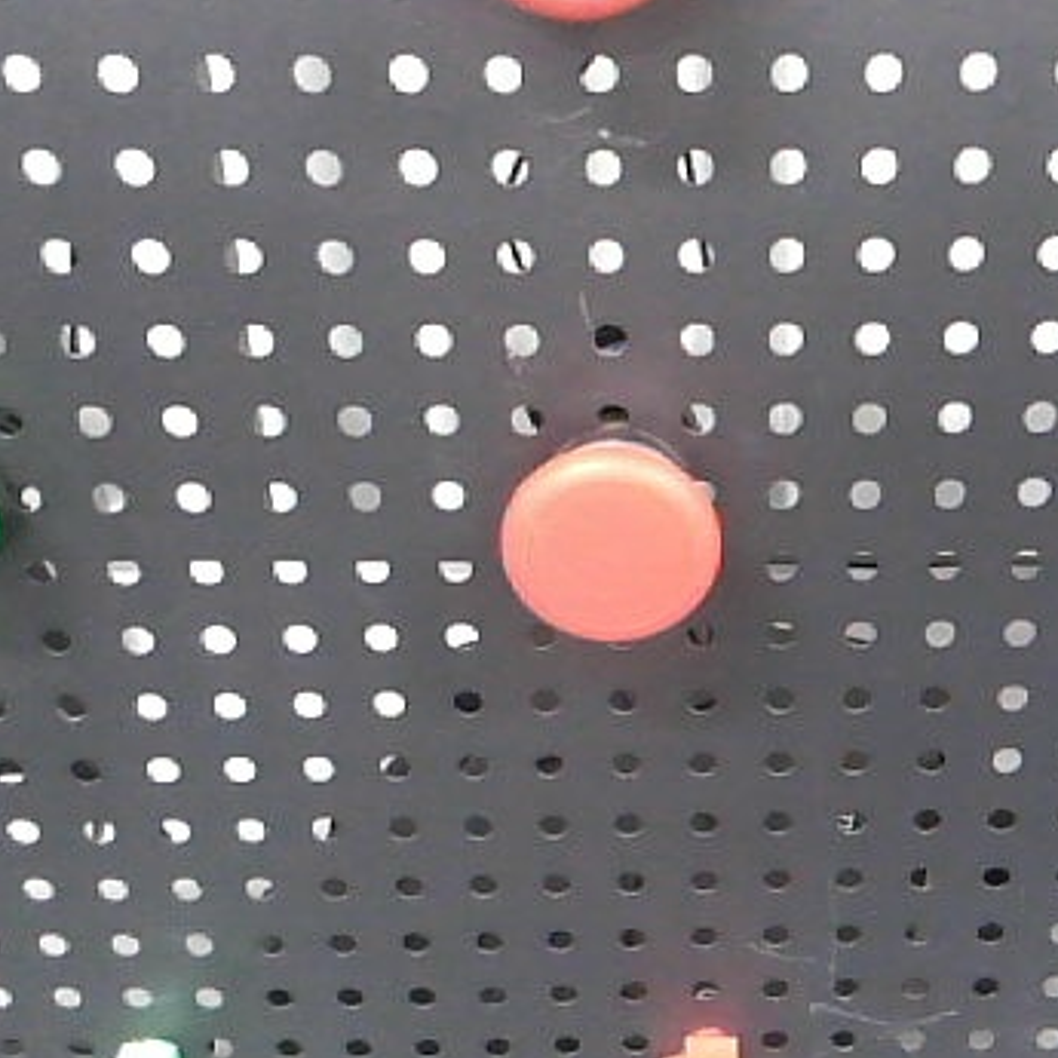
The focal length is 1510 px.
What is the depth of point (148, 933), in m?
0.332
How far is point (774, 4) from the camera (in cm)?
24.7
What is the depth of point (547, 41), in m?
0.249
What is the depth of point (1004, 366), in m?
0.273
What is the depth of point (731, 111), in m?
0.254
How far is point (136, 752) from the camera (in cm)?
31.1
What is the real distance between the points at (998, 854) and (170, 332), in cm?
19.8
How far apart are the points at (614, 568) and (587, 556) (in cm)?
0.5
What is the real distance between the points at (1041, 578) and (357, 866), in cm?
15.7
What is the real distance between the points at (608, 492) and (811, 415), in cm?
4.3
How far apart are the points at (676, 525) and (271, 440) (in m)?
0.079
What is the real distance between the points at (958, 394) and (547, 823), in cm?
12.7
